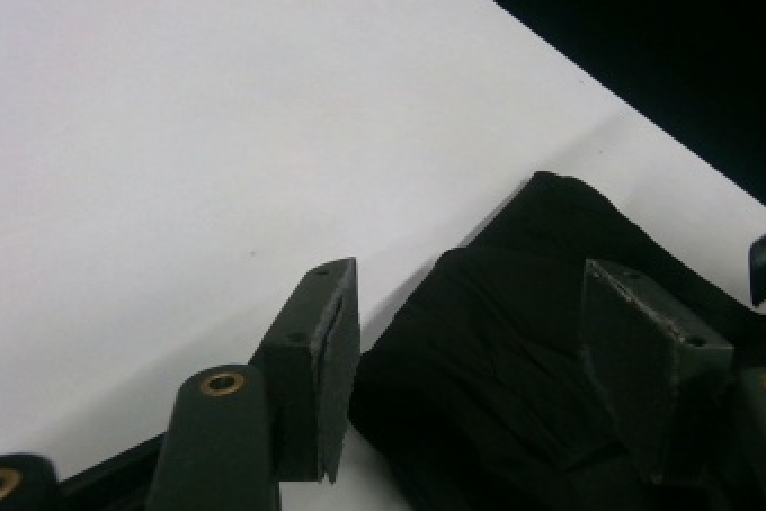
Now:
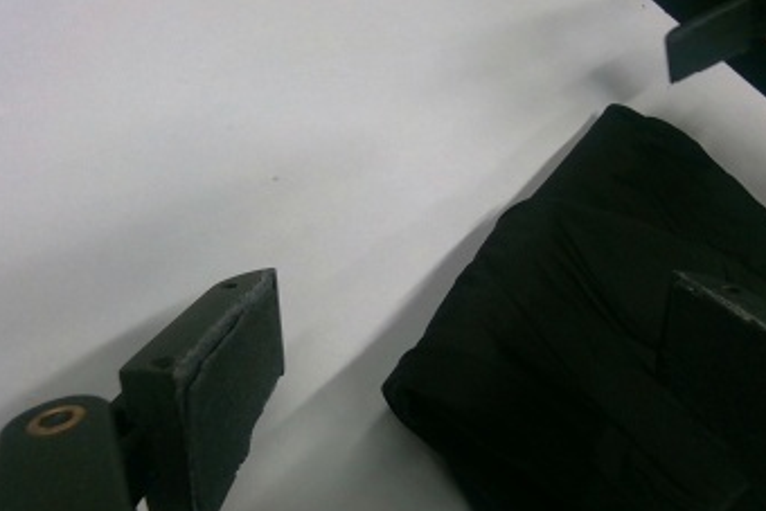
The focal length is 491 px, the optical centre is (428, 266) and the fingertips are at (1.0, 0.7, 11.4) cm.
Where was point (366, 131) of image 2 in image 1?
[328, 209]
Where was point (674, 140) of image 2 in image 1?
[586, 196]
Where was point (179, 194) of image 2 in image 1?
[177, 270]
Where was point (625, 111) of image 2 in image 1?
[547, 176]
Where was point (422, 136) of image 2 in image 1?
[375, 209]
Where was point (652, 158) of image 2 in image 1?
[566, 212]
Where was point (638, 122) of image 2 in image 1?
[557, 183]
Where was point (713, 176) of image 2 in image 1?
[616, 224]
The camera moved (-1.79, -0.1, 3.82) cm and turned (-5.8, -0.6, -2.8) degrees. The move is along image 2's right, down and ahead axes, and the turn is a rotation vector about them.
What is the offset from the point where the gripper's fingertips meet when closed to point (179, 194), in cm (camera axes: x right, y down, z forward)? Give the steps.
Match in image 1: (177, 270)
Lens distortion: small
With the camera's turn undone = (177, 270) rotated by (5.8, 0.6, 2.8) degrees = (183, 208)
Parallax in y = 208 - 194 = 14 px
Pixels from centre = 208 - 266 = -58 px
Depth = (focal length · move down - pixels from centre · move ahead) / parallax = (491 · (-0.1) - (-58) · 3.82) / 14 = (-49.1 - (-221.56)) / 14 = 172.46 / 14 = 12.3 cm
Right of the camera = (x - centre x) · depth / focal length = (179 - 428) · 12.3 / 491 = -6.2 cm
Down from the camera = (y - centre y) · depth / focal length = (194 - 266) · 12.3 / 491 = -1.8 cm
From the fingertips = (right, down, depth) - fingertips = (-6.2, -1.8, 12.3) - (1.0, 0.7, 11.4) = (-7.2, -2.5, 0.9) cm
Between the fingers? no
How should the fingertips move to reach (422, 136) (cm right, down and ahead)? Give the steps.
Match in image 1: (375, 209)
Lens distortion: small
With the camera's turn undone = (375, 209) rotated by (5.8, 0.6, 2.8) degrees = (383, 155)
Parallax in x = 383 - 422 = -39 px
Pixels from centre = 383 - 428 = -45 px
Depth = (focal length · move right - pixels from centre · move ahead) / parallax = (491 · (-1.79) - (-45) · 3.82) / (-39) = (-878.89 - (-171.9)) / (-39) = -706.99 / (-39) = 18.1 cm
Right of the camera = (x - centre x) · depth / focal length = (422 - 428) · 18.1 / 491 = -0.2 cm
Down from the camera = (y - centre y) · depth / focal length = (136 - 266) · 18.1 / 491 = -4.8 cm
From the fingertips = (right, down, depth) - fingertips = (-0.2, -4.8, 18.1) - (1.0, 0.7, 11.4) = (-1.2, -5.5, 6.7) cm
Between the fingers? no
